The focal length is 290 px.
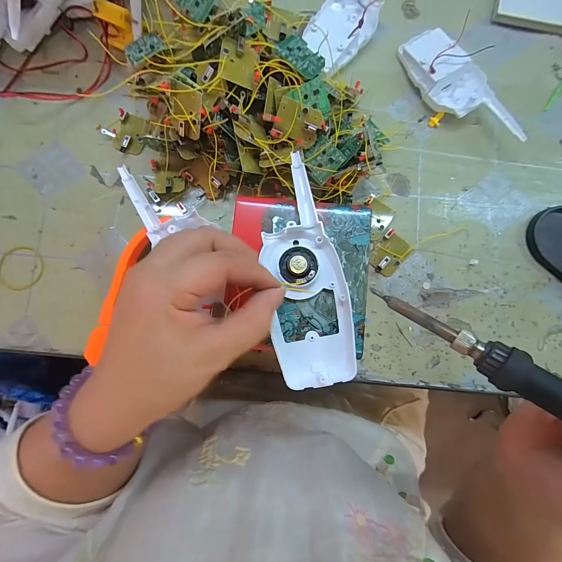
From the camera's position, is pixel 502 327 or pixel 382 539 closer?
pixel 382 539

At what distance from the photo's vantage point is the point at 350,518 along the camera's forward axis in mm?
198

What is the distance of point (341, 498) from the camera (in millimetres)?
209

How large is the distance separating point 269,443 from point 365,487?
8.5 centimetres

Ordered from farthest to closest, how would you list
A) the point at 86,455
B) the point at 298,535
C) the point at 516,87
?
1. the point at 516,87
2. the point at 298,535
3. the point at 86,455

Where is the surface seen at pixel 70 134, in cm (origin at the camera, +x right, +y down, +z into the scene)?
(-23.8, -16.6, 33.1)

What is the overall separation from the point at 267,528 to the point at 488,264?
314mm

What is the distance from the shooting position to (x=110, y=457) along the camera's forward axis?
16.8 cm

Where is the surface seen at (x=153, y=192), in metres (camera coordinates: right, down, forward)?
(-0.137, -0.095, 0.313)

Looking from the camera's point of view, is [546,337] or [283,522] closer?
[283,522]

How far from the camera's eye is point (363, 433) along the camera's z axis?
32.9 centimetres

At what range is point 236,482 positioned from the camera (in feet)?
0.709

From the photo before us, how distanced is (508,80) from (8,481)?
58.9 centimetres

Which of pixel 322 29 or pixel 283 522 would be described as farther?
pixel 322 29

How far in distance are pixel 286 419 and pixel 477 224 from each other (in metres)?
0.291

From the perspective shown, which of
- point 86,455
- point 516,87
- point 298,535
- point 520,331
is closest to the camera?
point 86,455

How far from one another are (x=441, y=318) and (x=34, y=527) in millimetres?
367

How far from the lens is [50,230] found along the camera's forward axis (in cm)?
32.2

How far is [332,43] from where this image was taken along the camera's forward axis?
0.318 m

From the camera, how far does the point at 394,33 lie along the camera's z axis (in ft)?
1.119

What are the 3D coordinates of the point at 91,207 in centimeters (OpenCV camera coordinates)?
(-20.9, -8.1, 32.2)

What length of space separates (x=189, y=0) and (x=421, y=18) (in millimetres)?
265

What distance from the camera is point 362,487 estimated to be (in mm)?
228
